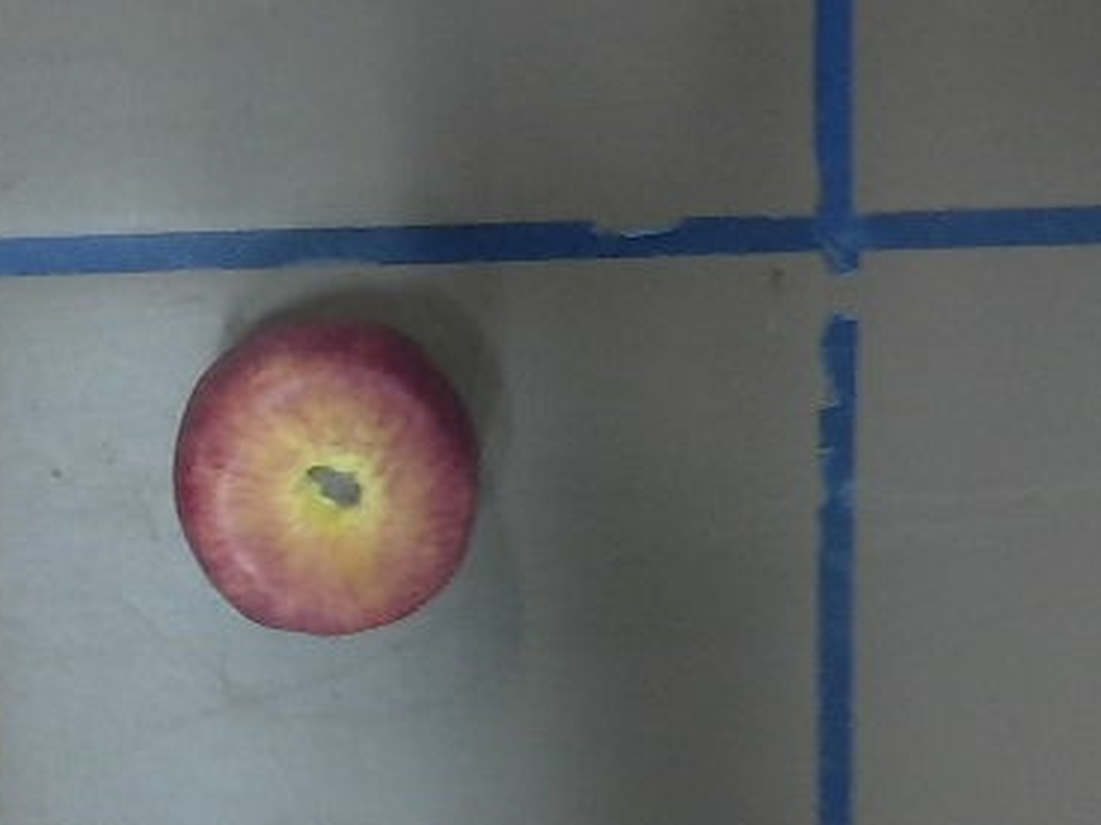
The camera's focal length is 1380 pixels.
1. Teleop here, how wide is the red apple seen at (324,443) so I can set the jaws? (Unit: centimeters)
6.8 centimeters
